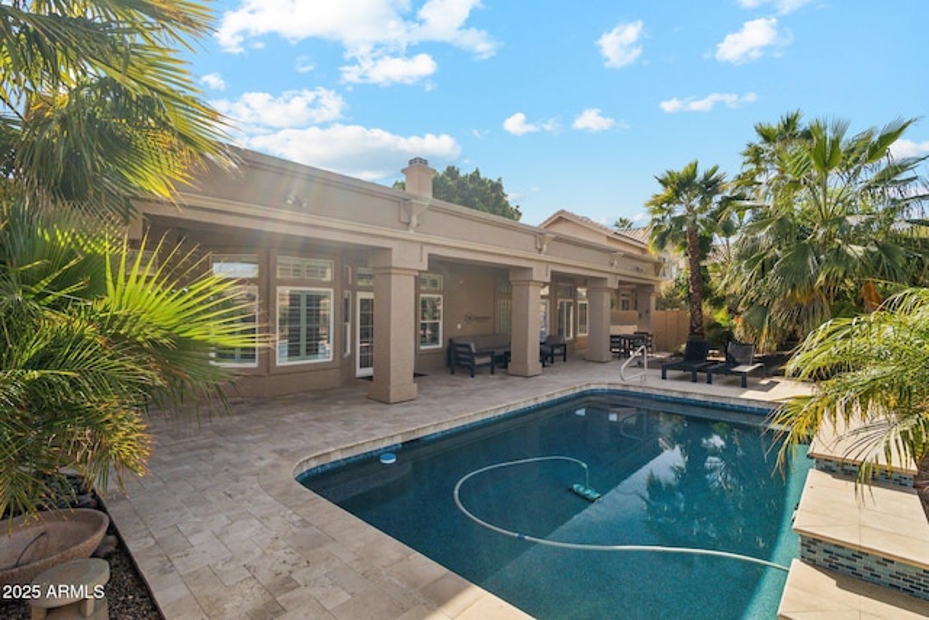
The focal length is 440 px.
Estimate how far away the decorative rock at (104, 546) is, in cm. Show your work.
Edge pixels: (114, 534), (98, 558)
Physical size ≈ 23.6 cm
Size in pixels = √((114 − 98)² + (558 − 534)²) = 29 px
Distance from the camera = focal length × physical size / size in pixels = 440 × 23.6 / 29 = 358.1 cm
